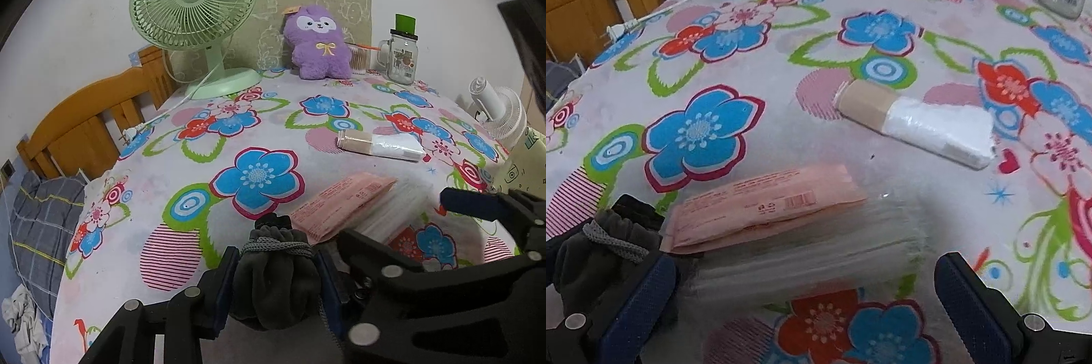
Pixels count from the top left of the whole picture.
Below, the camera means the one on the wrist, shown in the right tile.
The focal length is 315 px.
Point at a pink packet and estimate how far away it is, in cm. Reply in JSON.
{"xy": [766, 209], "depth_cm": 13.3}
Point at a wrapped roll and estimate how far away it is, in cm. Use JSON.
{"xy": [914, 125], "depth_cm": 16.4}
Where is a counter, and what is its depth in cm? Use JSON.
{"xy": [908, 56], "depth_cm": 22.9}
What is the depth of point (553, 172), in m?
0.194
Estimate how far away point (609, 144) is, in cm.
20.4
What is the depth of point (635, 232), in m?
0.125
